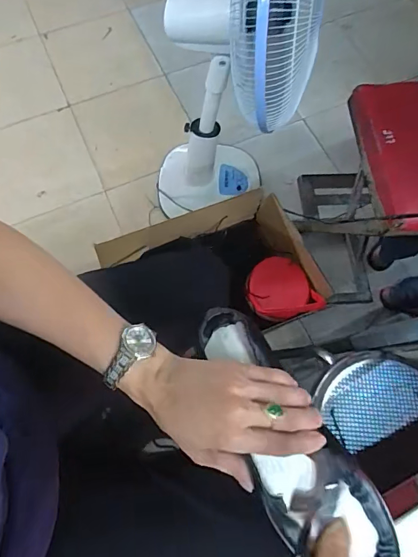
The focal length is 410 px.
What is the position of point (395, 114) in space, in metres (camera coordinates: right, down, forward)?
(0.328, -0.298, 0.730)

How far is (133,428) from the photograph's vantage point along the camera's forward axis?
58.6cm

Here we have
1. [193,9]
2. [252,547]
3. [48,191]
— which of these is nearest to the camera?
[252,547]

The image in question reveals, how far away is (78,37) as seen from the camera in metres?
1.491

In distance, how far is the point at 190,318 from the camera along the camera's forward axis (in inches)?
21.26

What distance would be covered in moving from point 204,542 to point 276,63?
2.223ft

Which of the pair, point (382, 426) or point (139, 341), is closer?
point (139, 341)

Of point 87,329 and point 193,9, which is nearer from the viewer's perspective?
point 87,329

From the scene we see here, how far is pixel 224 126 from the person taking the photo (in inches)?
55.49

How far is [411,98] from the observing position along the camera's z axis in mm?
730

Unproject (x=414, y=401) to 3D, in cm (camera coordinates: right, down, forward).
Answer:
(35.4, 20.5, 80.7)

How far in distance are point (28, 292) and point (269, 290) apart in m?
0.706

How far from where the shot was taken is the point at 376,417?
797 mm

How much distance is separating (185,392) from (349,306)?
1.115 m

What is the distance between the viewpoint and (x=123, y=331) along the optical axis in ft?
1.175

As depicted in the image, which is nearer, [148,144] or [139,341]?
[139,341]

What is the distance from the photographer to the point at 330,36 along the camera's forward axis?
1.570m

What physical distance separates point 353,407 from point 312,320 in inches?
24.74

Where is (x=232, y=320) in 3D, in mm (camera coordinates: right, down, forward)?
(19, 35, 397)

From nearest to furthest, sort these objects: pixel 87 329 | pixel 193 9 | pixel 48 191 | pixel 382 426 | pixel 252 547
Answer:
pixel 87 329 < pixel 252 547 < pixel 193 9 < pixel 382 426 < pixel 48 191

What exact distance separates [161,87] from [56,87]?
1.386 feet

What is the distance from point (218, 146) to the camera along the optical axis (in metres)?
1.408

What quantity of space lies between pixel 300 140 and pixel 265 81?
806 millimetres
